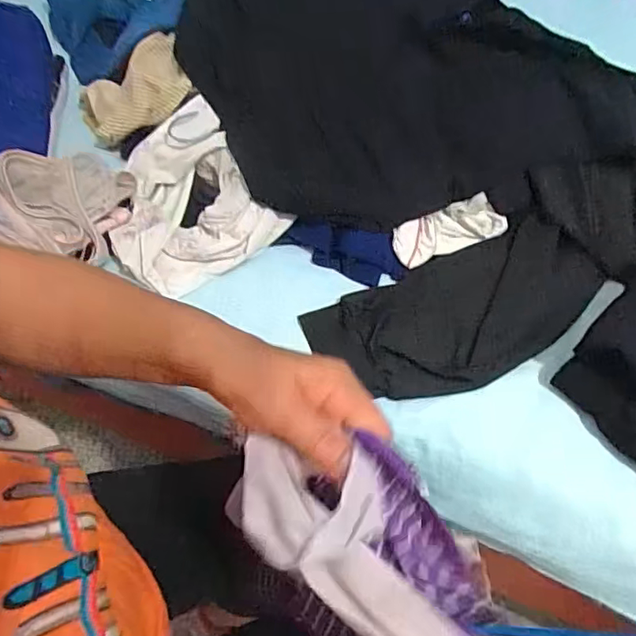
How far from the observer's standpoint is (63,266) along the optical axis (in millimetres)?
382

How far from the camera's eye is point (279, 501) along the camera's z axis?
0.293 metres

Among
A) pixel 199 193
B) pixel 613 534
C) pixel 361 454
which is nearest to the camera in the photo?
pixel 361 454

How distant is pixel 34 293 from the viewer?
14.76 inches

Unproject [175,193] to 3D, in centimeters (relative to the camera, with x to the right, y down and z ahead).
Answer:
(-17.0, -14.9, 65.7)

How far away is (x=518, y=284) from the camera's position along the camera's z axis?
0.616 m

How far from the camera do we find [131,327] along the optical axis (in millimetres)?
347

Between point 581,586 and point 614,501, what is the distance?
0.103 metres

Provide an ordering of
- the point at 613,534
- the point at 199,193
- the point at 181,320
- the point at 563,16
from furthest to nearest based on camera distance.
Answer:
the point at 563,16
the point at 199,193
the point at 613,534
the point at 181,320

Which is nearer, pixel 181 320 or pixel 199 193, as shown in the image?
pixel 181 320

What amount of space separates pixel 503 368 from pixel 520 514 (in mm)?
141

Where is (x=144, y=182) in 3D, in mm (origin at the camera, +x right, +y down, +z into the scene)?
(-206, -160, 650)

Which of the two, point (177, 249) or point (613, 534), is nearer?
point (613, 534)

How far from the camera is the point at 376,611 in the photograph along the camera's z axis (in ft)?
0.889

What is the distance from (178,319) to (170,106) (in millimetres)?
436

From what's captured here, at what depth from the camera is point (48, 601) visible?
0.285 m

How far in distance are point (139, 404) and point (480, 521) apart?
0.388m

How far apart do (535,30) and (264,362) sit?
0.651 metres

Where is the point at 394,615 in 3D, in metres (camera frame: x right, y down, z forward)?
(0.038, 0.145, 0.268)

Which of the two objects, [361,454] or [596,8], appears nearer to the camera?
[361,454]

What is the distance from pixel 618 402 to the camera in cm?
50.7

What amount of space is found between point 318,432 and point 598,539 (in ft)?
1.143

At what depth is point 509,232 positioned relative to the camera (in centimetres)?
64.6
